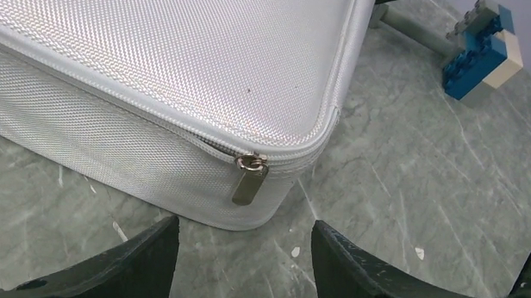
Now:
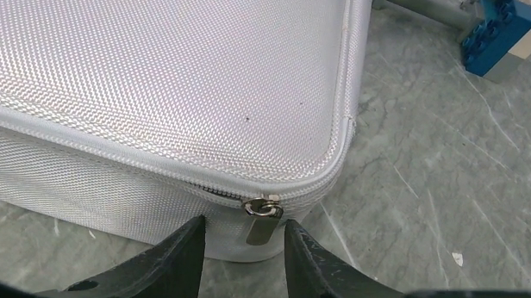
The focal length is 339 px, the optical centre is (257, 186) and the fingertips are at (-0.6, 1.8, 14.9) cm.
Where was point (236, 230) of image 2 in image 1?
[224, 190]
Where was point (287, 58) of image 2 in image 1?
[289, 49]
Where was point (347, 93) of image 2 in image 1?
[337, 87]
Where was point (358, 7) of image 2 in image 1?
[357, 19]
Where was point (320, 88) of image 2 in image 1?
[313, 78]
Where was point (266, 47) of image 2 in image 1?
[269, 36]
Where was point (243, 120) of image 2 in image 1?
[245, 90]
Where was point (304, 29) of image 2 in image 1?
[307, 29]
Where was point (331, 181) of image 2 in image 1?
[313, 154]
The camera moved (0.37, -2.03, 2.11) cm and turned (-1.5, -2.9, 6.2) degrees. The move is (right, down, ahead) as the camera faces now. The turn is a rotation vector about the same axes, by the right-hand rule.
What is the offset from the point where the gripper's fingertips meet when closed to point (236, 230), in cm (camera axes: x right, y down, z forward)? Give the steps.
Match in image 1: (224, 190)
Lens distortion: small
With the camera's turn undone = (224, 190) rotated by (1.5, 2.9, -6.2) degrees = (241, 184)
Disparity in y = 184 - 230 = -46 px
Pixels from centre = 184 - 186 = -2 px
Depth = (focal length * move down - pixels from centre * move ahead) / disparity = (339 * (-2.03) - (-2) * 2.11) / (-46) = (-688.17 - (-4.22)) / (-46) = -683.95 / (-46) = 14.9 cm
Right of the camera = (x - centre x) * depth / focal length = (236 - 257) * 14.9 / 339 = -0.9 cm
Down from the camera = (y - centre y) * depth / focal length = (230 - 186) * 14.9 / 339 = 1.9 cm
From the fingertips = (right, down, depth) - fingertips = (-0.9, 1.9, 14.9) - (-0.6, 1.8, 14.9) = (-0.3, 0.1, 0.0) cm
If I closed now, would that point be between the fingertips? yes
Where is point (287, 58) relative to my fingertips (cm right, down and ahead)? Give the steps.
Match in image 1: (289, 49)
Lens distortion: small
With the camera's turn undone = (289, 49) rotated by (1.5, 2.9, -6.2) degrees = (291, 34)
Disparity in y = 34 - 58 = -24 px
Pixels from centre = 34 - 186 = -152 px
Depth = (focal length * move down - pixels from centre * move ahead) / disparity = (339 * (-2.03) - (-152) * 2.11) / (-24) = (-688.17 - (-320.72)) / (-24) = -367.45 / (-24) = 15.3 cm
Right of the camera = (x - centre x) * depth / focal length = (287 - 257) * 15.3 / 339 = 1.4 cm
Down from the camera = (y - centre y) * depth / focal length = (58 - 186) * 15.3 / 339 = -5.8 cm
From the fingertips = (right, down, depth) - fingertips = (1.4, -5.8, 15.3) - (-0.6, 1.8, 14.9) = (2.0, -7.6, 0.4) cm
If I closed now, would that point be between the fingertips? no
